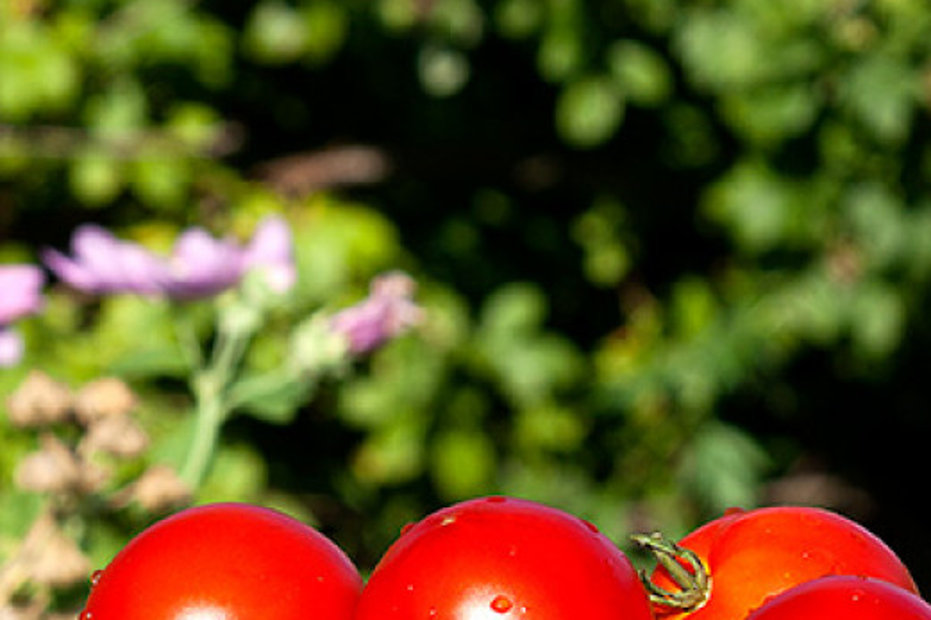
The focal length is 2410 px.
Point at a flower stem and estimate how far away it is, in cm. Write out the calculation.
Position in the image: (213, 397)
Endpoints: (190, 490), (233, 318)
Size in the image = sqrt((233 - 190)^2 + (490 - 318)^2) = 177 px
Physical size ≈ 4.8 cm
Distance from the camera = focal length * physical size / size in the image = 2410 * 4.8 / 177 = 65.4 cm
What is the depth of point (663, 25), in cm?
89.6
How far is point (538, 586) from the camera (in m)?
0.41
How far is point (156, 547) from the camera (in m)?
0.43
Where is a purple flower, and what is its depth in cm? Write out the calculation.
Position in the image: (181, 265)
Endpoints: (49, 267), (293, 258)
Size in the image = sqrt((293 - 49)^2 + (267 - 258)^2) = 244 px
Physical size ≈ 6.7 cm
Distance from the camera = focal length * physical size / size in the image = 2410 * 6.7 / 244 = 66.2 cm
